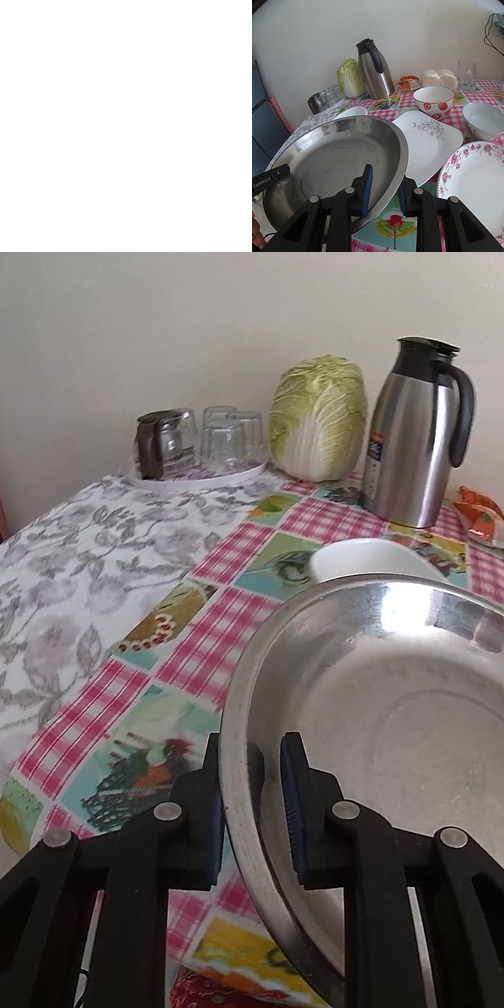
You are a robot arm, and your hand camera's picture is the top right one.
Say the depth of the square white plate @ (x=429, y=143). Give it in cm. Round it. 23 centimetres
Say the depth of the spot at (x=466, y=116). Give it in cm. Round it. 20 centimetres
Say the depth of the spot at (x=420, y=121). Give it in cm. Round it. 27 centimetres
